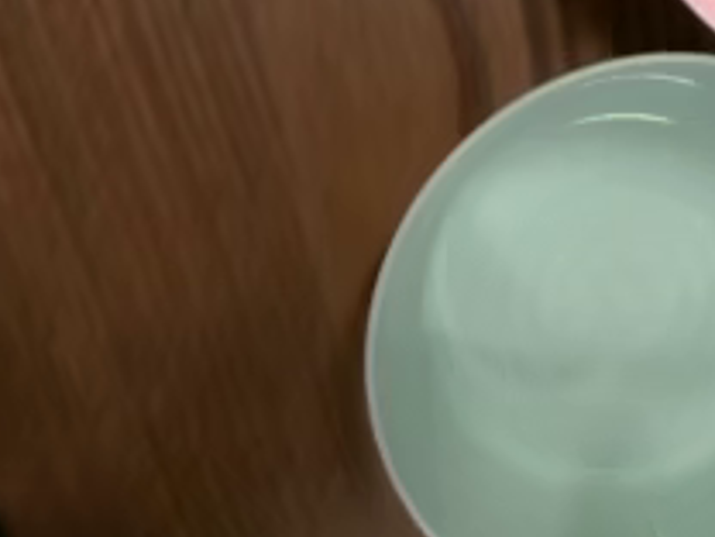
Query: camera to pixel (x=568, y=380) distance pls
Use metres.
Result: 0.26 metres or so.
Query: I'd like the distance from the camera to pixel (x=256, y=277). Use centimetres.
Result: The camera is 26 centimetres from pixel (x=256, y=277).
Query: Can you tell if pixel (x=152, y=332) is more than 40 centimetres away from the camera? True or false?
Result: False.
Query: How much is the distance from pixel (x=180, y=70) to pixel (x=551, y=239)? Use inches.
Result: It's about 4 inches.
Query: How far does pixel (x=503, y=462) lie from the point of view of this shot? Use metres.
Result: I'd say 0.27 metres.
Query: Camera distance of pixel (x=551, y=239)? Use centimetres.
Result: Approximately 26 centimetres.
